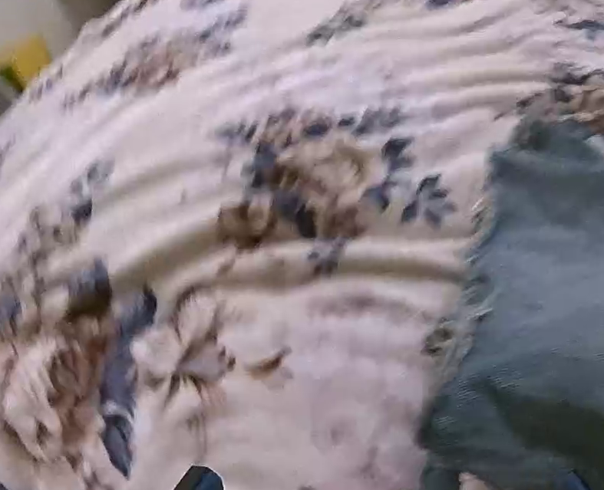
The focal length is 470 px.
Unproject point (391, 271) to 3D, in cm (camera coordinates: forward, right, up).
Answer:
(34.0, 6.5, -1.9)

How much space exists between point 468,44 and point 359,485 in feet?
1.607

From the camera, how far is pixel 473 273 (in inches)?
8.60

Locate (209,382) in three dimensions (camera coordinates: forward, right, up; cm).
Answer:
(31.9, -6.7, -9.3)

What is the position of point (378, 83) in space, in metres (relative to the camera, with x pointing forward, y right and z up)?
(0.475, 0.074, 0.173)

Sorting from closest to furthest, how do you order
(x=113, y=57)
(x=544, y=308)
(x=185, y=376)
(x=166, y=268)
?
(x=544, y=308), (x=185, y=376), (x=166, y=268), (x=113, y=57)

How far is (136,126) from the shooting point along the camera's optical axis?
1.679 feet

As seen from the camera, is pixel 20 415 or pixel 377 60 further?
pixel 377 60

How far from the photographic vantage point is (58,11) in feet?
5.246

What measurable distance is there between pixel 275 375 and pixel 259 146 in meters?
0.226

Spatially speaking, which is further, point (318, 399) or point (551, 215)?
point (318, 399)

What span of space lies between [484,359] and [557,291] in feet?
0.188

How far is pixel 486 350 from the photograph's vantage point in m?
0.175

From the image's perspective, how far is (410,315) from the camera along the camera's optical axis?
31.8 cm

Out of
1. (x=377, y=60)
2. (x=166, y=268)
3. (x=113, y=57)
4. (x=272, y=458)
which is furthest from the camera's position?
(x=113, y=57)

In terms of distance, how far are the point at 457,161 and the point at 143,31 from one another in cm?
57.1

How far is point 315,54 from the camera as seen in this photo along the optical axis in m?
0.529

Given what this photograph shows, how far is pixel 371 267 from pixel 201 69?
0.367m

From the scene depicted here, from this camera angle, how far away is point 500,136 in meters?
0.406

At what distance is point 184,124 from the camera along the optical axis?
1.609 feet

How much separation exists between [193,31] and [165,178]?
1.044 feet

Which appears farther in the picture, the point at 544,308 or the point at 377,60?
the point at 377,60

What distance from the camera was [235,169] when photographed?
0.430m
